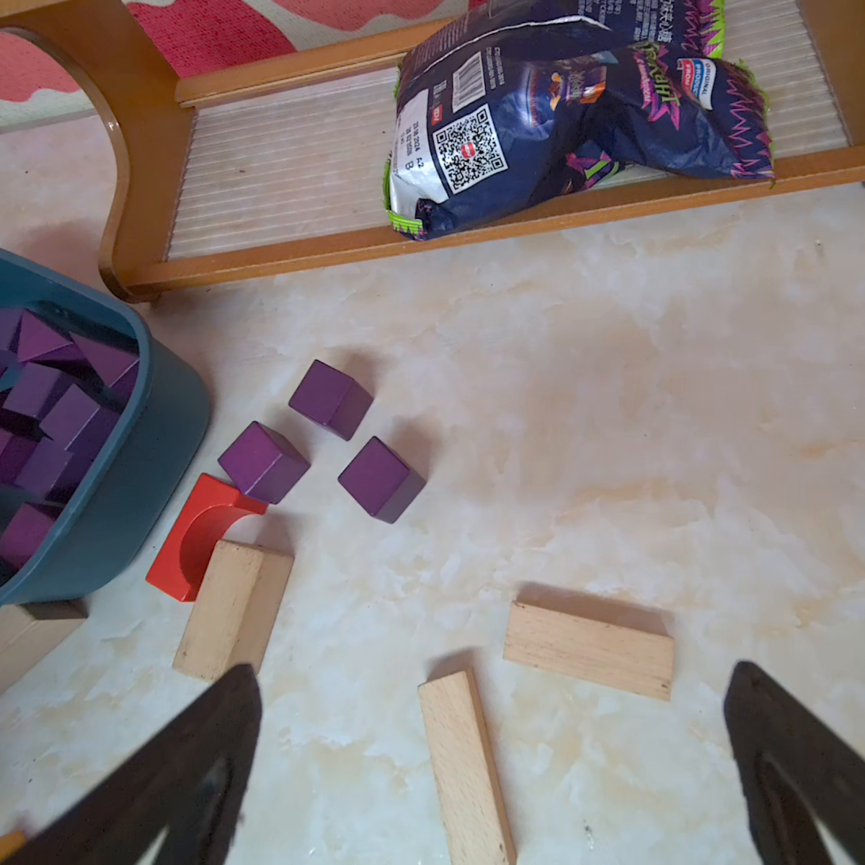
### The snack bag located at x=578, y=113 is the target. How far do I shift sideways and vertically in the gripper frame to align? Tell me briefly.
You'd move 0.044 meters to the right and 0.107 meters up.

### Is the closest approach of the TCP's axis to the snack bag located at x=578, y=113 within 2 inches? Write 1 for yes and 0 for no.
0

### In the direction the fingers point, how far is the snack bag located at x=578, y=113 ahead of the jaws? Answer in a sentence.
The remaining forward travel before the fingers are even with the snack bag located at x=578, y=113 is 0.222 meters.

